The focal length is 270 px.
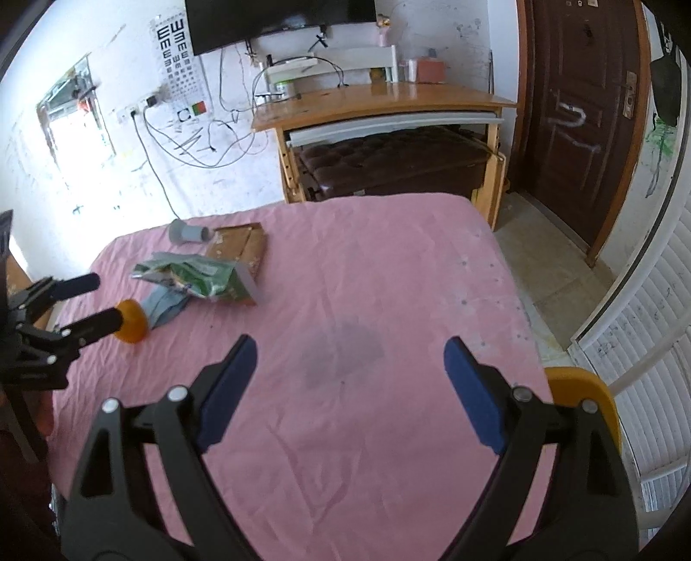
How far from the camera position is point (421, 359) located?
154mm

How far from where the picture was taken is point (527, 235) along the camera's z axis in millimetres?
1288

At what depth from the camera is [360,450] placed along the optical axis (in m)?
0.119

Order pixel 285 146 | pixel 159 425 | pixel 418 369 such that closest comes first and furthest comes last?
pixel 159 425
pixel 418 369
pixel 285 146

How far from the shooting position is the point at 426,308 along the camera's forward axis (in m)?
0.180

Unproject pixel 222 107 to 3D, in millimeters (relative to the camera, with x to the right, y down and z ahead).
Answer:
(-689, -885, 1110)

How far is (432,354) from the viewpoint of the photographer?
0.509 ft

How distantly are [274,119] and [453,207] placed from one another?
764mm

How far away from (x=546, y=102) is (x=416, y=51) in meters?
0.847

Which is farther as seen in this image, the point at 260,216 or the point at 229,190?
the point at 229,190

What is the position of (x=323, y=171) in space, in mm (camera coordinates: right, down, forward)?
(-102, -382, 968)

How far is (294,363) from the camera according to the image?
0.162 meters

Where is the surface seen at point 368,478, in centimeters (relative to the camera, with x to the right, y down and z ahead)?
(0.9, 10.7, 10.7)

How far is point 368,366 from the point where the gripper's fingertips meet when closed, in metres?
0.035

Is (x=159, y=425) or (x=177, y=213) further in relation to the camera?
(x=177, y=213)

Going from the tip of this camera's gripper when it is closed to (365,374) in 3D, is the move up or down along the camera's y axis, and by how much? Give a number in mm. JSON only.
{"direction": "down", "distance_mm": 25}

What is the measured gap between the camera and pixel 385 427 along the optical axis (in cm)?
12.6

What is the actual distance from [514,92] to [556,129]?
38.6 cm

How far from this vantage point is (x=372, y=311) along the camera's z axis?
184 mm

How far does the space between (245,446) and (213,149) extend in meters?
1.551

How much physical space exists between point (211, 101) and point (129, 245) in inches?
48.95

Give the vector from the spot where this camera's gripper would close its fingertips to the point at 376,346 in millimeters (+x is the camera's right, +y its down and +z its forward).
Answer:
(16, 11, 35)

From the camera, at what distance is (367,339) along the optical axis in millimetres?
168

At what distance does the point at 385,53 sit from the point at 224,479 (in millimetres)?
1665

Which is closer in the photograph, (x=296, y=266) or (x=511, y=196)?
(x=296, y=266)

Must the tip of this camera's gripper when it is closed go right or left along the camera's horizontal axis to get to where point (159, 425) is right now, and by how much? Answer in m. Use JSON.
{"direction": "left", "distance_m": 0.055}

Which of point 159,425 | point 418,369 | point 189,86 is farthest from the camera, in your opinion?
point 189,86
